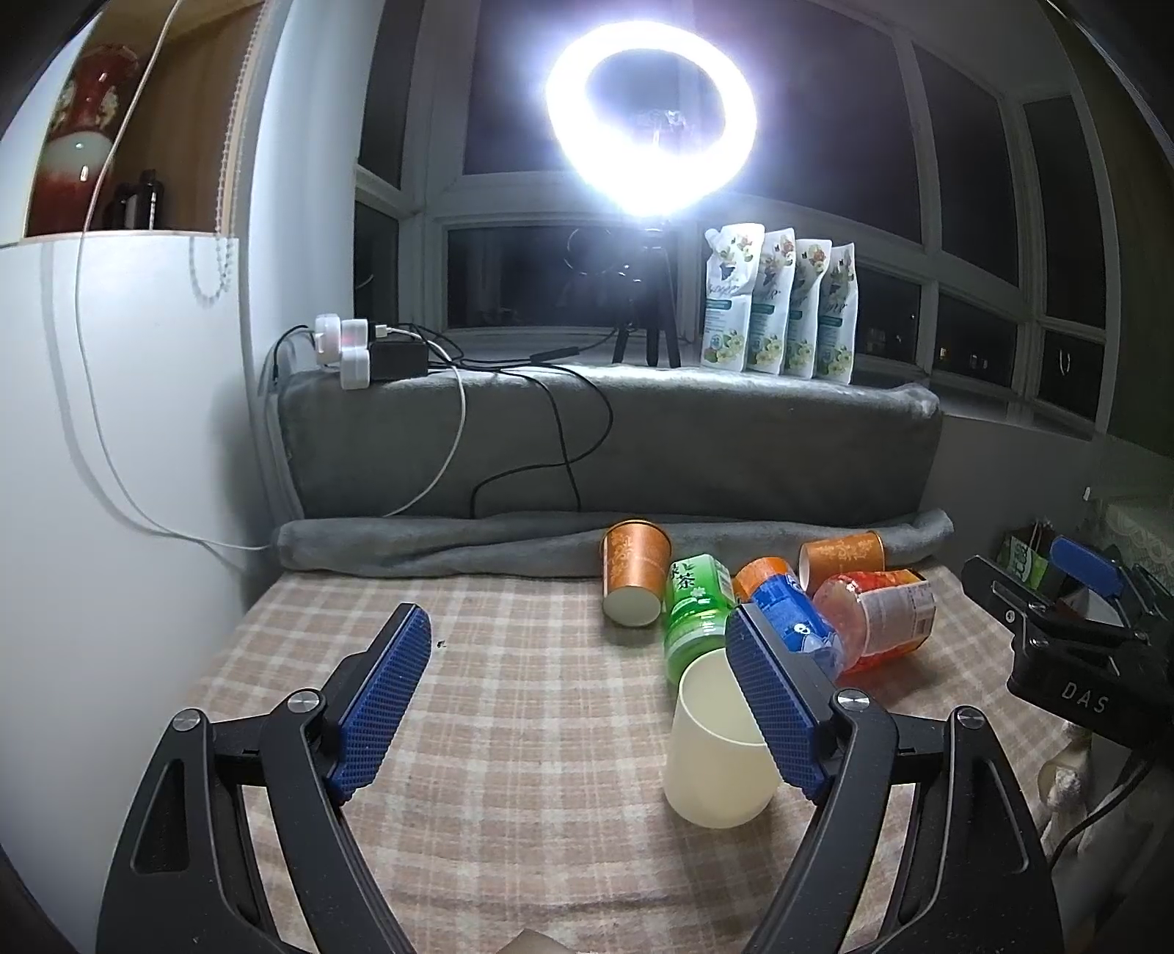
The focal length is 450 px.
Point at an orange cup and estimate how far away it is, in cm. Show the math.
Pixel: (637, 551)
Edge pixels: (636, 519), (636, 626)
Size in pixels = 626 - 519 = 107 px
Actual size ≈ 10.2 cm
Distance = focal length · actual size / size in pixels = 450 · 10.2 / 107 = 42.9 cm
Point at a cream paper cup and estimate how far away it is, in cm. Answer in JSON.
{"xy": [719, 770], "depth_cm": 18.3}
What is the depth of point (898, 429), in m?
0.468
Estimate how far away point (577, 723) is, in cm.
29.5
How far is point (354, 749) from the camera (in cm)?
6.5
